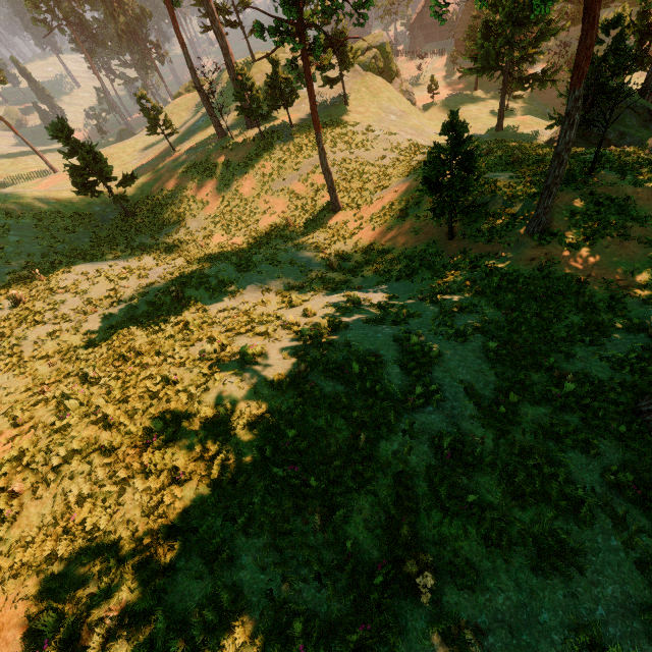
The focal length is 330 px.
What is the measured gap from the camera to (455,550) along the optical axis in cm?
579

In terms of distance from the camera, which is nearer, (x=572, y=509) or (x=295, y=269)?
(x=572, y=509)

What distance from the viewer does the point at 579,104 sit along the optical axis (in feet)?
37.1

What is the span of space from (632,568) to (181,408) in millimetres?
9259

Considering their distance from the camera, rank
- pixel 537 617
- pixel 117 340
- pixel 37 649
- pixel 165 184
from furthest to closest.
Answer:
pixel 165 184, pixel 117 340, pixel 537 617, pixel 37 649

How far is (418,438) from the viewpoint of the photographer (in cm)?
708

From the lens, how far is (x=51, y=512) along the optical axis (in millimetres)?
6148

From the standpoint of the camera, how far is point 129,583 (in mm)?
5070

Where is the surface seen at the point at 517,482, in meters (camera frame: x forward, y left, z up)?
(6.59, -3.86, -3.16)

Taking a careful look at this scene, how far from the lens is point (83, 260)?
2375 cm

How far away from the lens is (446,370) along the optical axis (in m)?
8.92

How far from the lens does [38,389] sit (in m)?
11.0

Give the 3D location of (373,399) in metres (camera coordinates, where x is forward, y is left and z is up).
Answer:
(7.44, -1.08, -1.69)

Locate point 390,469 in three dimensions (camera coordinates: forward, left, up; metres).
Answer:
(6.59, -1.31, -2.89)

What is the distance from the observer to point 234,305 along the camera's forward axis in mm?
15680

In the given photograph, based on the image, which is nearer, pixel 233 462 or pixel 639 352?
pixel 233 462

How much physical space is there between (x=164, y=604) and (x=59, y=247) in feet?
102

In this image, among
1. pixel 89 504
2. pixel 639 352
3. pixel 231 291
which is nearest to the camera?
pixel 89 504

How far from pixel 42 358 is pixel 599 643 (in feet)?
59.5

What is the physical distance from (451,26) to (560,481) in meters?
92.4

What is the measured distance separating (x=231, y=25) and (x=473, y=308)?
49187mm

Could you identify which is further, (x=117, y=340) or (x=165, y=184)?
(x=165, y=184)

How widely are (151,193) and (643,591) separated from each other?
133 feet
